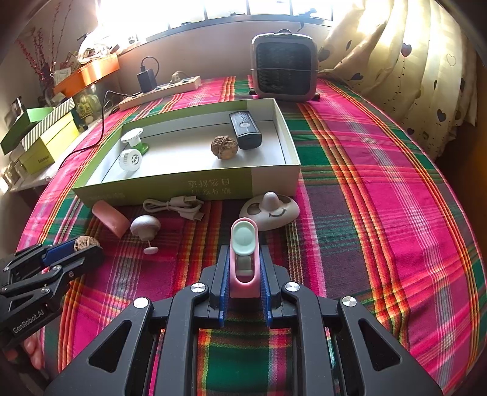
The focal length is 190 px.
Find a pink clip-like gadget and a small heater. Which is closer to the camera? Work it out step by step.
Pink clip-like gadget: pixel (244, 234), depth ~ 11.4 cm
Small heater: pixel (285, 58), depth ~ 23.5 cm
Comparison: 11.4 < 23.5
Closer to the camera: pink clip-like gadget
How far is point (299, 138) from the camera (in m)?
0.217
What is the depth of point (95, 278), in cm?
12.1
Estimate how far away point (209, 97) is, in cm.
35.2
